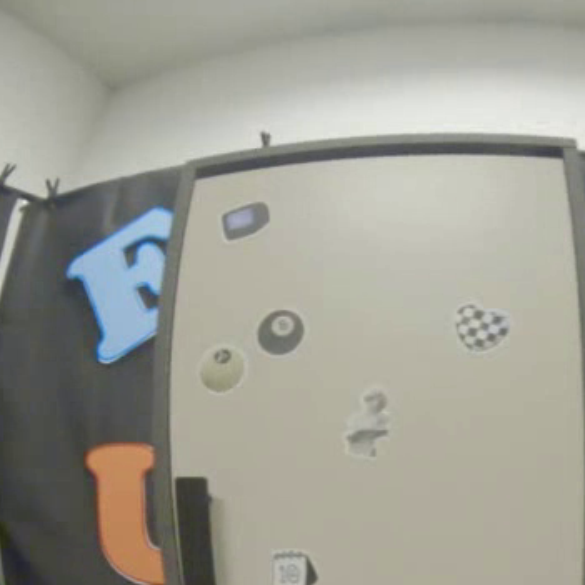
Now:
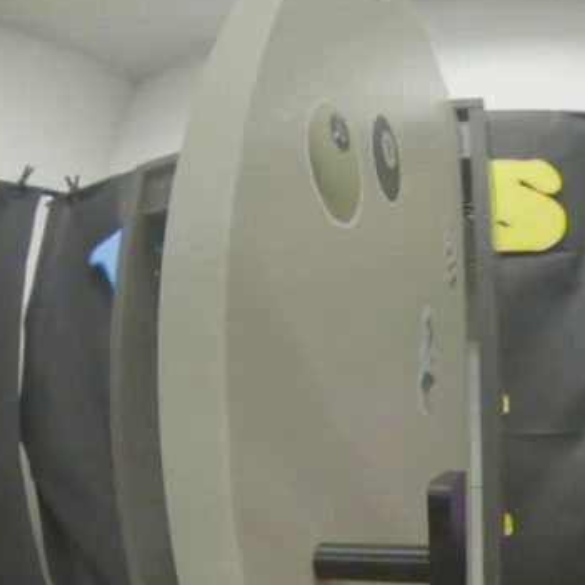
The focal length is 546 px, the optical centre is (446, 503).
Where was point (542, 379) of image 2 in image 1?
hidden
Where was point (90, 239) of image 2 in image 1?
[69, 249]
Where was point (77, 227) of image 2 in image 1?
[54, 236]
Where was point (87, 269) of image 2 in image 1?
[63, 281]
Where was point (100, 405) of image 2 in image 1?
[73, 432]
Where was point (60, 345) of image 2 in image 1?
[29, 364]
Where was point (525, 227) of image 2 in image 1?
hidden
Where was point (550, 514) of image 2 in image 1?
hidden
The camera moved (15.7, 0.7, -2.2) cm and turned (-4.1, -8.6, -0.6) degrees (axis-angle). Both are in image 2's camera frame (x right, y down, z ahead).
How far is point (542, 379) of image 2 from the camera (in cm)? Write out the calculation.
In image 1: hidden, so can't triangulate
Estimated depth: about 95.4 cm
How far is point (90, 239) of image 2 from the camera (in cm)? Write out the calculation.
In image 1: (69, 249)
Lens distortion: too large to triangulate
Estimated depth: about 96.6 cm
